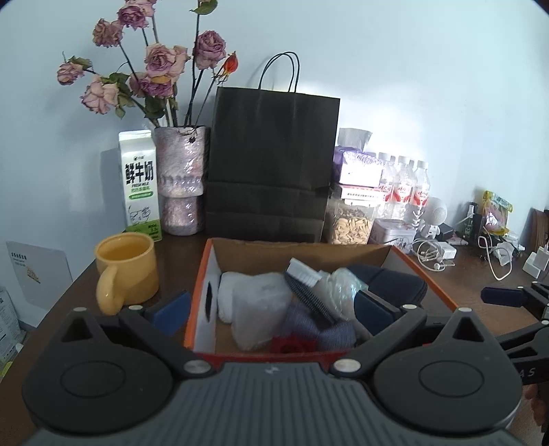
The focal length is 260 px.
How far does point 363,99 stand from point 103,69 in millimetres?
694

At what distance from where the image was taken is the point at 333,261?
437mm

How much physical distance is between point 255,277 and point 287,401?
0.242 meters

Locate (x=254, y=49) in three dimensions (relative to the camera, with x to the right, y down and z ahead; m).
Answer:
(-0.042, -0.425, 0.499)

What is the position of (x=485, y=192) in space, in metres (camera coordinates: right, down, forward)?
(0.731, -0.126, 0.651)

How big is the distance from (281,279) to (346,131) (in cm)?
41.9

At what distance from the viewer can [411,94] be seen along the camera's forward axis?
55.2cm

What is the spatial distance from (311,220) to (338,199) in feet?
0.244

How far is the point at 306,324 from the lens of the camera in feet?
0.895

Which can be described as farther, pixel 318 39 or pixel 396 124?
pixel 396 124

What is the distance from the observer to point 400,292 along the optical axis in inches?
10.71

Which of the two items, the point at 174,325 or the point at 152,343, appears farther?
the point at 174,325

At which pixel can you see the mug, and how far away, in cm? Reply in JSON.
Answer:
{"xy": [125, 271], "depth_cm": 29.9}

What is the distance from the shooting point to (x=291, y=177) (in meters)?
0.522

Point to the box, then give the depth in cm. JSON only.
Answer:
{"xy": [202, 295], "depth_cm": 27.9}

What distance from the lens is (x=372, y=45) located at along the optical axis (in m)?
0.499

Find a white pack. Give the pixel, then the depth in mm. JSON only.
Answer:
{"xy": [254, 305], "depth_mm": 263}

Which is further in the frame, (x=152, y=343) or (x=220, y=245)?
(x=220, y=245)

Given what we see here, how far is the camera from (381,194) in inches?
19.55

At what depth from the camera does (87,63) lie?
0.346 m
